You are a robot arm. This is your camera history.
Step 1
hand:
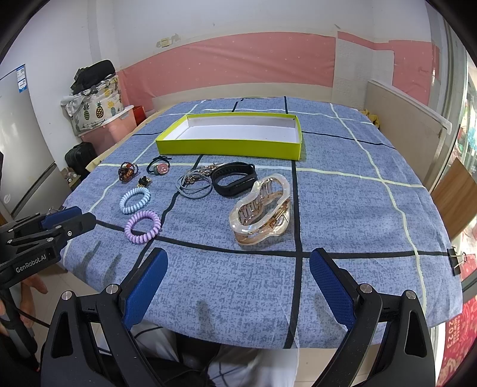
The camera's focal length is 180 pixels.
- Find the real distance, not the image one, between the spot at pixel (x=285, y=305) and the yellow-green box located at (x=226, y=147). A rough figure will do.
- 26 cm
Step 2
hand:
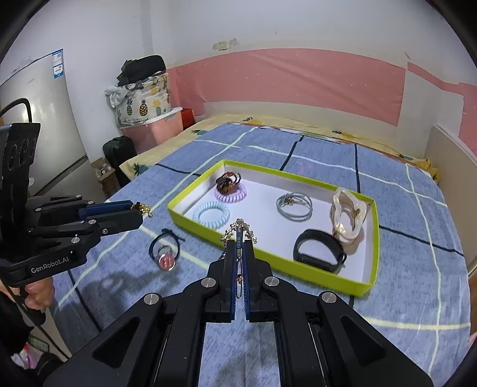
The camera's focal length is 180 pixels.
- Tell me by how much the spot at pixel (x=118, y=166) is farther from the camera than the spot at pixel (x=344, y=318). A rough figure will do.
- 122 cm
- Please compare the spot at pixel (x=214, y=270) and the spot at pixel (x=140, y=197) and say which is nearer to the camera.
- the spot at pixel (x=214, y=270)
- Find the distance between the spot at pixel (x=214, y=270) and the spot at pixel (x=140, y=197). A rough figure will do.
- 29 cm
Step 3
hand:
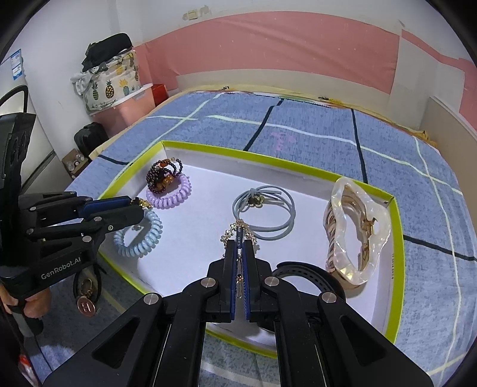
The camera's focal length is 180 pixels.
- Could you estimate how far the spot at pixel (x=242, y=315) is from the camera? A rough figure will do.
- 11 cm
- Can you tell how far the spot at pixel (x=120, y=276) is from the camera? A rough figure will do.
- 13 cm
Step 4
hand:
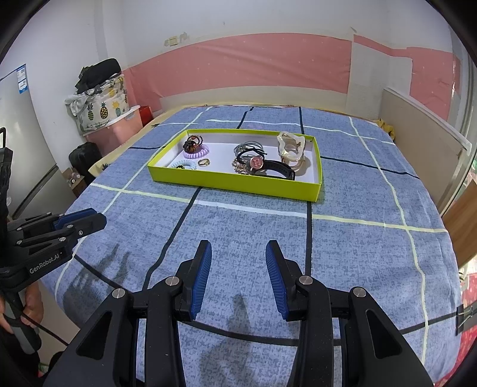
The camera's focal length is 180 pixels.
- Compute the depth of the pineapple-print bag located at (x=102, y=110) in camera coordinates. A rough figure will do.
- 98 cm
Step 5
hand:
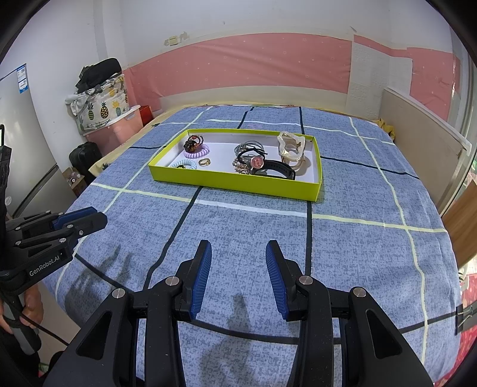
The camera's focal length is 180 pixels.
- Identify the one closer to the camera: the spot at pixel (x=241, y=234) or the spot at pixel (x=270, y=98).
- the spot at pixel (x=241, y=234)
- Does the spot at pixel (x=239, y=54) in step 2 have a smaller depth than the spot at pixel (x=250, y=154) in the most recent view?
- nope
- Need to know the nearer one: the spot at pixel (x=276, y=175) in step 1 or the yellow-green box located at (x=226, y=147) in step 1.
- the spot at pixel (x=276, y=175) in step 1
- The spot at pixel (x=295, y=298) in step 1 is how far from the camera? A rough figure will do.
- 14 cm
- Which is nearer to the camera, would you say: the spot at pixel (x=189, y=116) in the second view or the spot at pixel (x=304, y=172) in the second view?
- the spot at pixel (x=304, y=172) in the second view
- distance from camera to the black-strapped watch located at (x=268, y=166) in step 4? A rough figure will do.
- 29 cm
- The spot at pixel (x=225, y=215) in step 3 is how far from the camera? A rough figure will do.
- 17 cm
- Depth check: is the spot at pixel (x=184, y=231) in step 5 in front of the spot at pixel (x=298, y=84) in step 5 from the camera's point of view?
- yep
